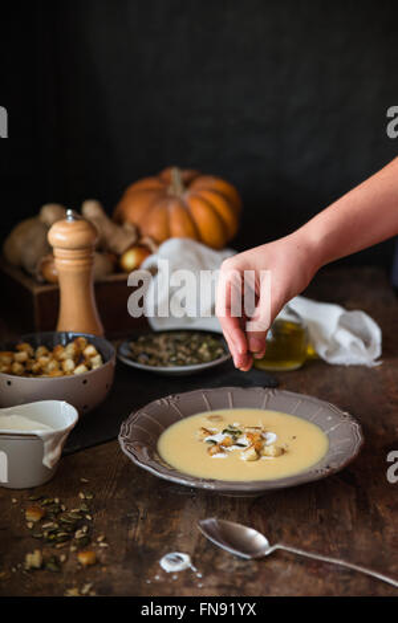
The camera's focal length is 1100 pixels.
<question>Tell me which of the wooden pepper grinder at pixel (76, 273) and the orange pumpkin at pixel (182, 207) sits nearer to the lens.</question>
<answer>Closer: the wooden pepper grinder</answer>
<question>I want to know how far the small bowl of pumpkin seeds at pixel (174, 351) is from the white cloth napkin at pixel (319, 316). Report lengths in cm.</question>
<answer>Close to 21.0 cm.</answer>
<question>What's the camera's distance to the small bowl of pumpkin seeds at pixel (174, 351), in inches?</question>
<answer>Close to 55.4 in.</answer>
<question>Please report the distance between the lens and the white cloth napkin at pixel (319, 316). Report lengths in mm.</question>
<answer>Around 1477 mm.</answer>
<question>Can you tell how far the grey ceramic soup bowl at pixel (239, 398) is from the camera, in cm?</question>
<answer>122.7 cm or so.</answer>
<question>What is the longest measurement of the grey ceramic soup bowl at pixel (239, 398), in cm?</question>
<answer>About 25.4 cm, I think.</answer>
